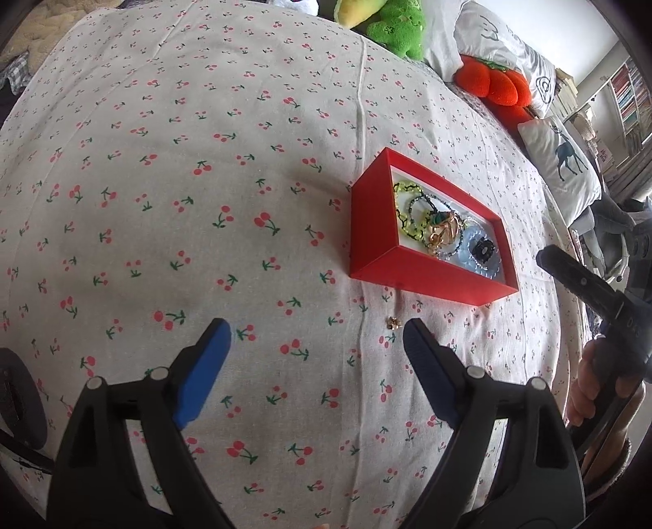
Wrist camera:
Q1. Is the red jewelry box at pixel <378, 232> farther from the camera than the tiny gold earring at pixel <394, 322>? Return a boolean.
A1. false

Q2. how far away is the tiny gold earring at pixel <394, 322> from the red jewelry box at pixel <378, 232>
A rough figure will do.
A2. 8 centimeters

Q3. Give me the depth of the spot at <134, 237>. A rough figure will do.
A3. 13 centimeters

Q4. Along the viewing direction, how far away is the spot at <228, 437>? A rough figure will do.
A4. 11 centimeters

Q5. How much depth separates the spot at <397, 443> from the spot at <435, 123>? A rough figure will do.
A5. 18 centimeters

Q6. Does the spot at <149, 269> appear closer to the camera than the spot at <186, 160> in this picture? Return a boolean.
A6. true

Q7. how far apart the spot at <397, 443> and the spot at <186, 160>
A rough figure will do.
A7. 26 centimeters

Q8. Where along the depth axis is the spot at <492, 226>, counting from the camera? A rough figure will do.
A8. 24 centimeters

